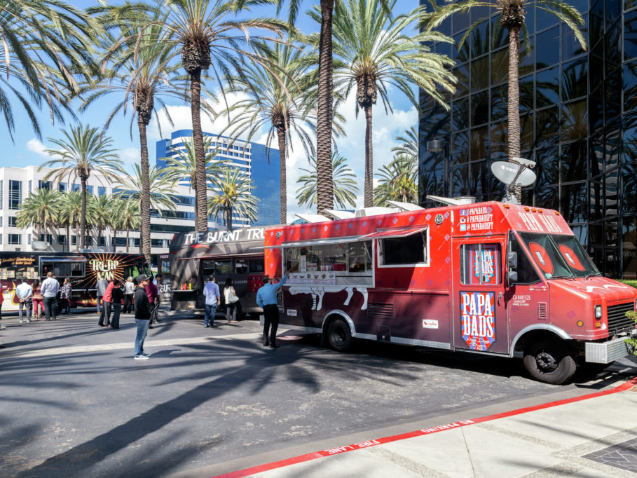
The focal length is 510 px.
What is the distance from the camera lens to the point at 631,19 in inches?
739

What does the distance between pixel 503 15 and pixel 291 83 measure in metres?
13.0

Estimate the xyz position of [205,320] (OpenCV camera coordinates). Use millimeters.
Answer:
(-3817, 2761, 17134)

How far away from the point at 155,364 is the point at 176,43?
733 inches

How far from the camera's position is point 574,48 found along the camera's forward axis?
22.7 metres

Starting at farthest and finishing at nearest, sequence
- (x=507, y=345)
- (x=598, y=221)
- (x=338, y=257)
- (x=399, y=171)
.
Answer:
1. (x=399, y=171)
2. (x=598, y=221)
3. (x=338, y=257)
4. (x=507, y=345)

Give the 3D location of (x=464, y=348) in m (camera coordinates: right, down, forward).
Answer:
(2.67, 2.00, 9.34)

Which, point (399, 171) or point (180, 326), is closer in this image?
point (180, 326)

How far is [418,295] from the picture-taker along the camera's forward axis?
1015 centimetres

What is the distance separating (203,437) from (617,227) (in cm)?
1846

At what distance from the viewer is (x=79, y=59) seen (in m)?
20.8

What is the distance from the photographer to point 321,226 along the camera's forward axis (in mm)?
12308

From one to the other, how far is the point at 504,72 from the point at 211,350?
21084 millimetres

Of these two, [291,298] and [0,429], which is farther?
[291,298]

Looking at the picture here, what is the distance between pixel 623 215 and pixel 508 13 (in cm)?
838

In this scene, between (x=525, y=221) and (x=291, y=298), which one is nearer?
(x=525, y=221)

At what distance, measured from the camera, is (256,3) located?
2177 centimetres

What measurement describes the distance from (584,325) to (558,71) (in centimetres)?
1903

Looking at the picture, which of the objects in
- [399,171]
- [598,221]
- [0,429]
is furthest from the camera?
[399,171]

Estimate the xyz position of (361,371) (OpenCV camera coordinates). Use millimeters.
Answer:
(798, 2472, 9540)

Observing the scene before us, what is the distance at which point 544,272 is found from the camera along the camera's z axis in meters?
8.55

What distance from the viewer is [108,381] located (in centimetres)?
854

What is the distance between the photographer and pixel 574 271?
9.00 metres
